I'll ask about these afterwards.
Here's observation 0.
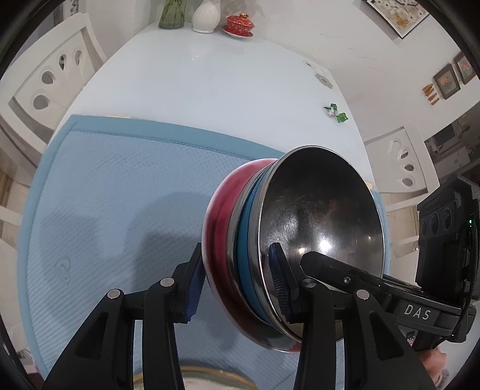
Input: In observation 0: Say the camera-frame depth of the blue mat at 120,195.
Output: 19.4 cm
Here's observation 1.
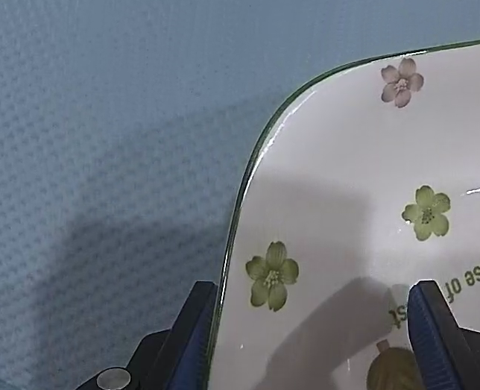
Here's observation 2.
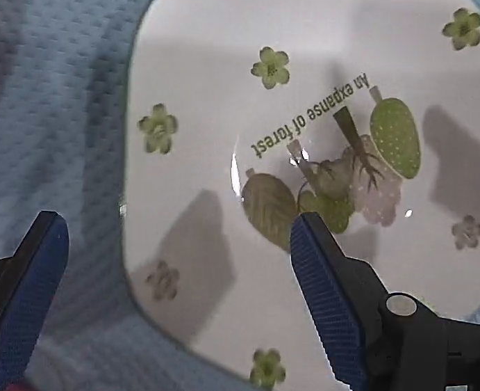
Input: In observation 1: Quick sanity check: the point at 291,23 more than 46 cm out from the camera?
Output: No
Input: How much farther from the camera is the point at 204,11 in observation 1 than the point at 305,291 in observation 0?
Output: 13.7 cm
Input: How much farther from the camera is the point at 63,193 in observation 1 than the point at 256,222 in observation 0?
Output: 10.7 cm
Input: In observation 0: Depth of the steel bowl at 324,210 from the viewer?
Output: 15.3 cm
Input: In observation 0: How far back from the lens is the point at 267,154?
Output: 27.5 cm
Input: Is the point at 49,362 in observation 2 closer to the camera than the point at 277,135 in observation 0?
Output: Yes
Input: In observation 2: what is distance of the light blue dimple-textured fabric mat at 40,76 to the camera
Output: 14.7 cm
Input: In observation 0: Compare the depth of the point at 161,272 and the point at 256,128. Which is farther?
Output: The point at 256,128
